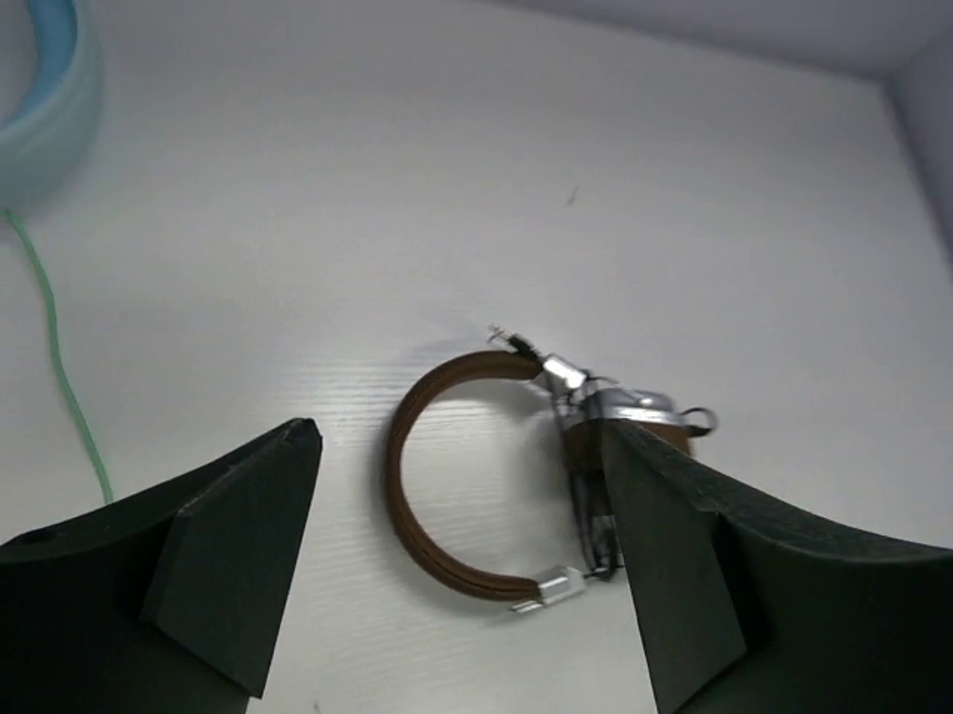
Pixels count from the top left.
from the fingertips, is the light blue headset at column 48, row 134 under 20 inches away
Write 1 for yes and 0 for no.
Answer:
1
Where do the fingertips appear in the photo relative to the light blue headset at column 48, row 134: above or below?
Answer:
below
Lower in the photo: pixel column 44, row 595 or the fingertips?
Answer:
pixel column 44, row 595
